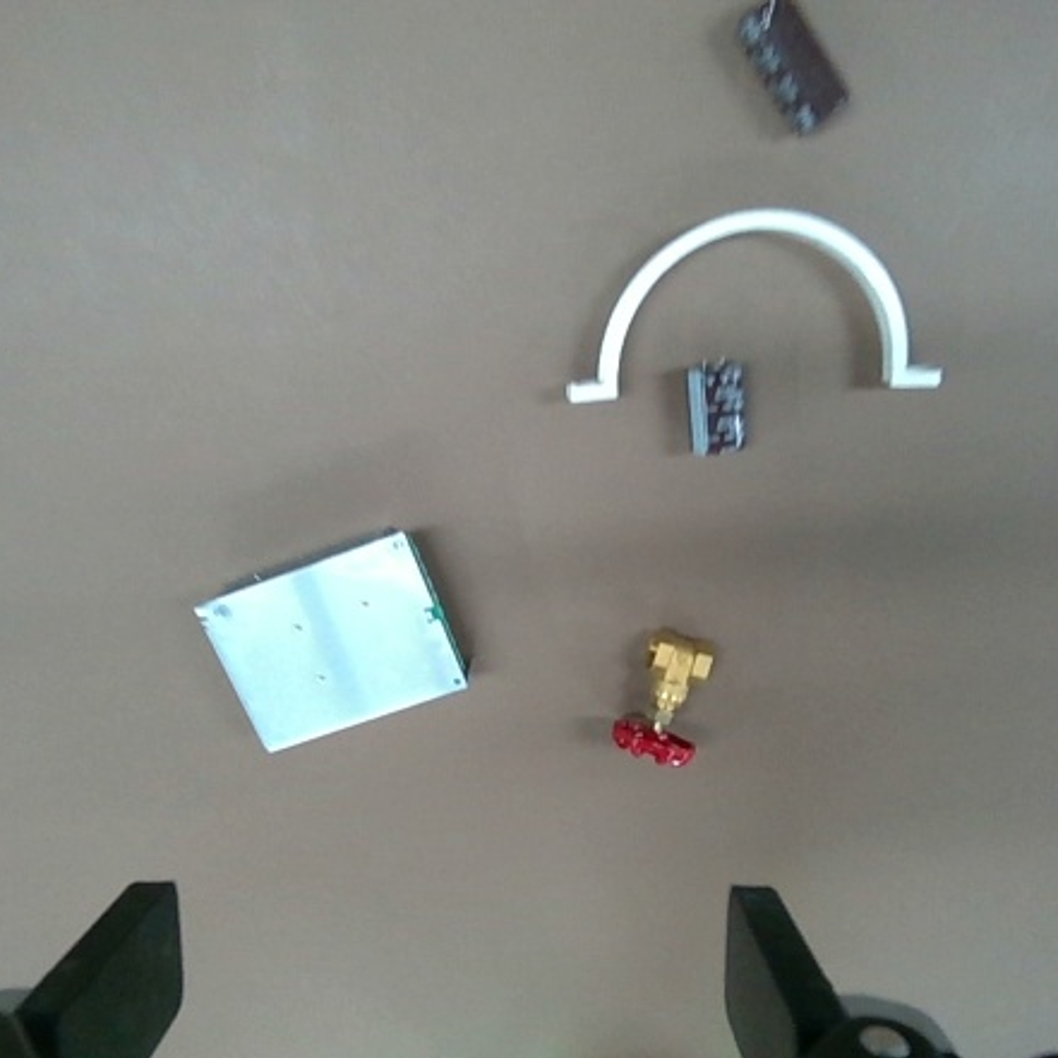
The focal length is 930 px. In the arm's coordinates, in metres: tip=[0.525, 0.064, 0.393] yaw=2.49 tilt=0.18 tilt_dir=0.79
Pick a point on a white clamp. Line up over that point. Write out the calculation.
White clamp: at (756, 221)
Where the gripper would land: (508, 514)
Offset right in the picture ≈ 0.132 m
Offset up in the picture ≈ 0.156 m
Picture right, in the arm's axes = (cos(yaw), sin(yaw)) = (cos(2.49), sin(2.49)) = (-0.795, 0.606)
Picture up, in the arm's axes = (-sin(yaw), cos(yaw)) = (-0.606, -0.795)
Move = offset right × picture right + offset up × picture up = 0.132 × (-0.795, 0.606) + 0.156 × (-0.606, -0.795) = (-0.199, -0.044) m
New position = tip + move = (0.525, 0.064) + (-0.199, -0.044) = (0.326, 0.020) m
Distance to move = √((-0.199)² + (-0.044)²) = 0.204 m
Lined up before the move (within 0.02 m)? 0.204 ≥ 0.02, so no
